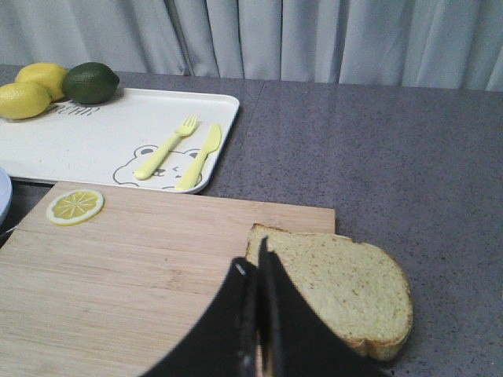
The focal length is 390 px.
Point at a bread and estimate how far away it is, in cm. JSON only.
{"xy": [351, 283], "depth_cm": 32.6}
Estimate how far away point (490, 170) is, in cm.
50.2
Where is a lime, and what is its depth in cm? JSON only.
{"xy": [89, 82], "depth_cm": 62.0}
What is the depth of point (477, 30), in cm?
63.0
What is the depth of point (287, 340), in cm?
7.1
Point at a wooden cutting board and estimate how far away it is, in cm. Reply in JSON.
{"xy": [102, 294], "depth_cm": 34.1}
